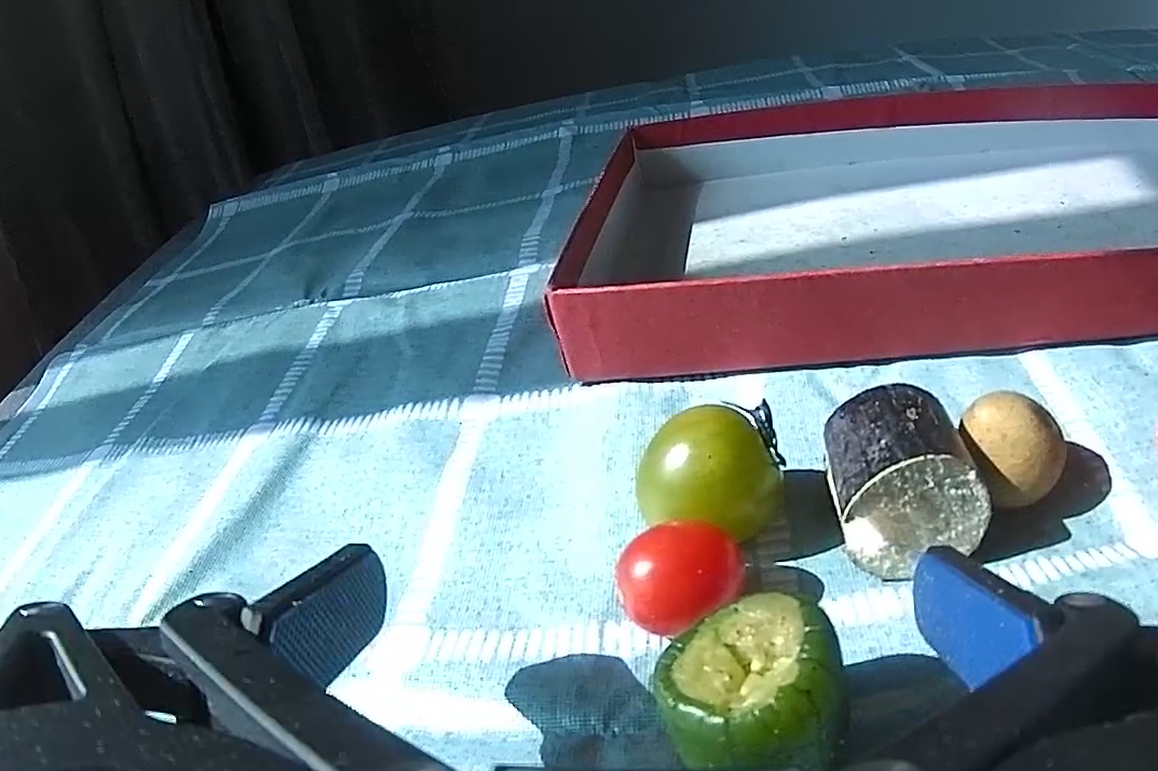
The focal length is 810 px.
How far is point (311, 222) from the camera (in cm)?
49.5
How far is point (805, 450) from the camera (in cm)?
22.1
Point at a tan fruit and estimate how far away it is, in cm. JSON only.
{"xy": [1013, 450], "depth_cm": 17.4}
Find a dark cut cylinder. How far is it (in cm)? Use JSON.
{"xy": [902, 498], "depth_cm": 16.2}
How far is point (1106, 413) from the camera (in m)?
0.205
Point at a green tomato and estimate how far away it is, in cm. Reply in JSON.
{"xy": [708, 473], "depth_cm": 17.9}
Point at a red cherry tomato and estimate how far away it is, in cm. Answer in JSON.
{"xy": [679, 576], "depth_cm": 16.2}
